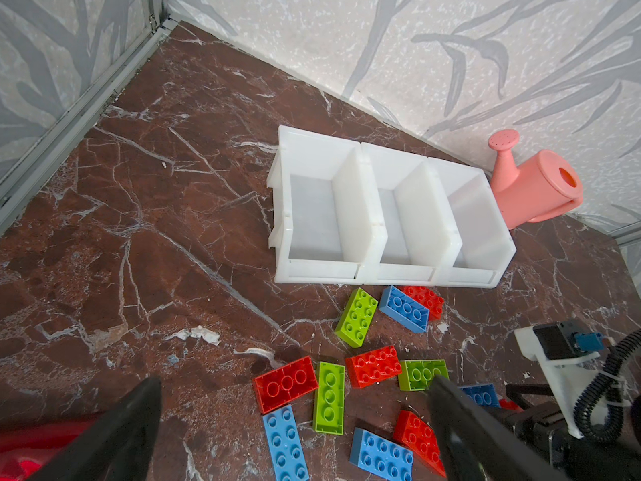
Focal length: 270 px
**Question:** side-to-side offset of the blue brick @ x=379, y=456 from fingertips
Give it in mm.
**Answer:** 94 millimeters to the right

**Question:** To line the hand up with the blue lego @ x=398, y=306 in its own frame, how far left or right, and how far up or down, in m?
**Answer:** 0.145 meters to the right, then 0.152 meters down

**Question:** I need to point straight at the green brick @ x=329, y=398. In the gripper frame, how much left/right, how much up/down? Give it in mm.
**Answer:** 42 millimeters to the right, then 199 millimeters down

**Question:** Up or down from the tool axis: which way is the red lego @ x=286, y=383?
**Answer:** down

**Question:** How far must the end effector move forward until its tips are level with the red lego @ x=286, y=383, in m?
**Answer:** roughly 0.131 meters

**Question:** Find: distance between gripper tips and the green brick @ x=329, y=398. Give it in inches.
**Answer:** roughly 9.6 inches

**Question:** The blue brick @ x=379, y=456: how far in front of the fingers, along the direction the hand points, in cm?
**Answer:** roughly 9.7 centimeters

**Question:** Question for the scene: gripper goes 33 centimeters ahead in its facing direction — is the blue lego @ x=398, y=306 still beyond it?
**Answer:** no

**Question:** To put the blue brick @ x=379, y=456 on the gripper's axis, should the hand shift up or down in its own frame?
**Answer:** down

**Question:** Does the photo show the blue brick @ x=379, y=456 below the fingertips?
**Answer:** yes

